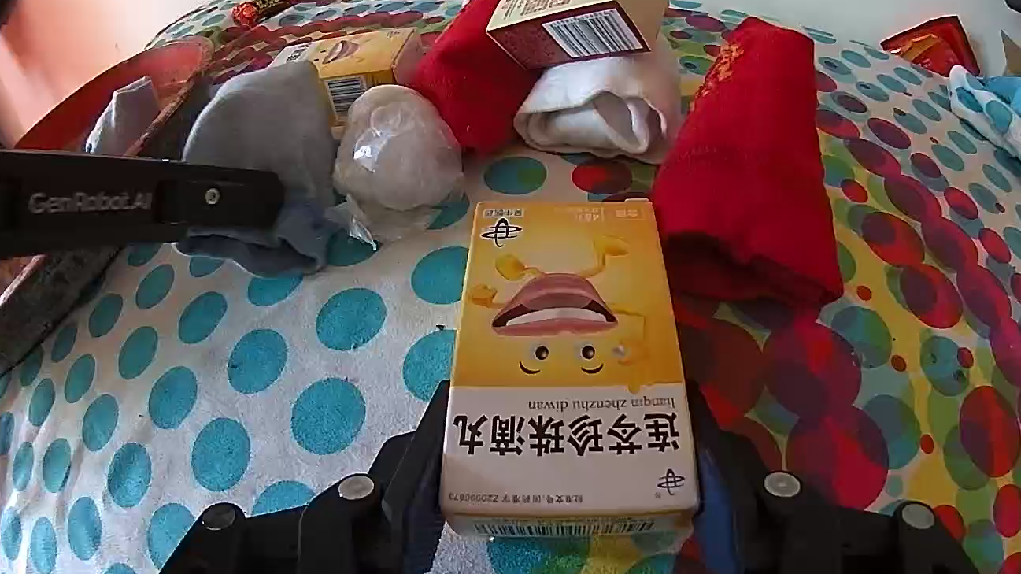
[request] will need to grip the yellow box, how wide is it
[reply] 0.050 m wide.
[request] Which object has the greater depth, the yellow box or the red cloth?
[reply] That's the red cloth.
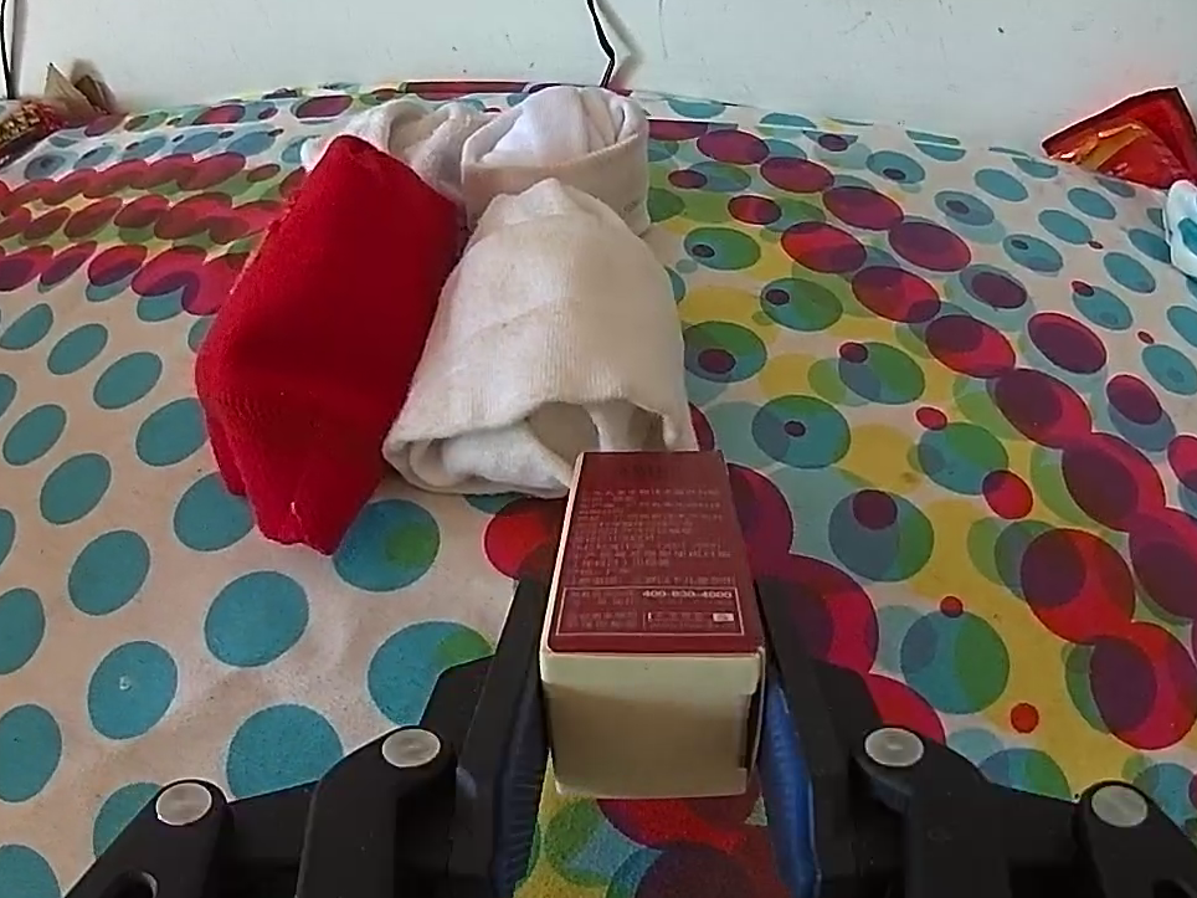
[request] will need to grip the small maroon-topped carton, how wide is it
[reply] 0.029 m wide.
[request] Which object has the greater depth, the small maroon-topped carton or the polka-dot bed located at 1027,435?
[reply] That's the polka-dot bed.
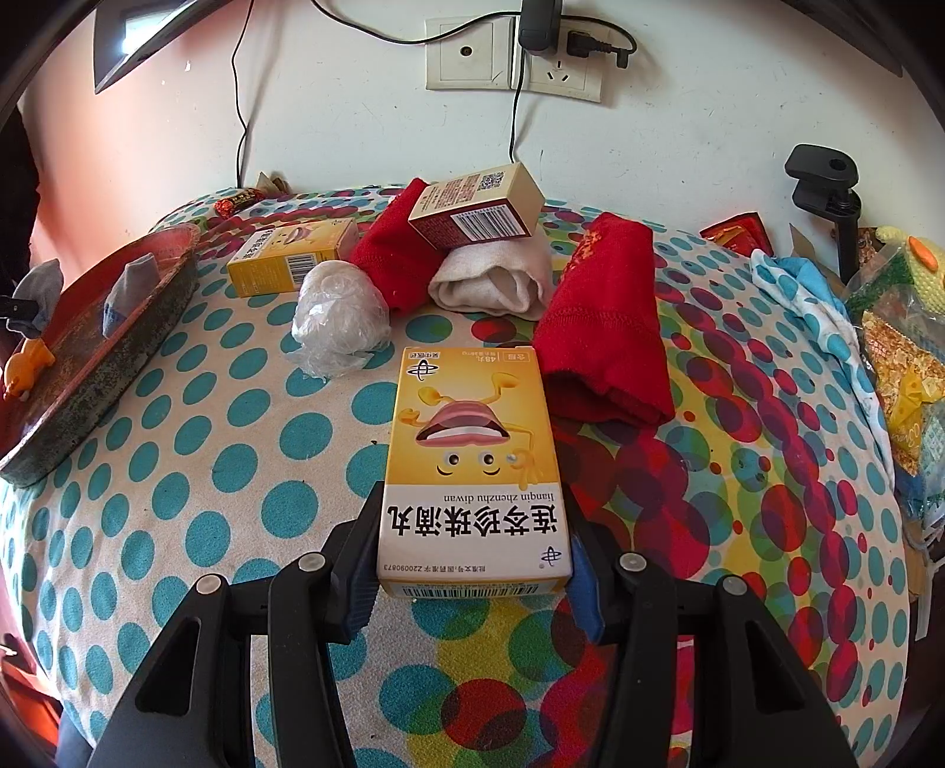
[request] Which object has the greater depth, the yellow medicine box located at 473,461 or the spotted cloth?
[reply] That's the spotted cloth.
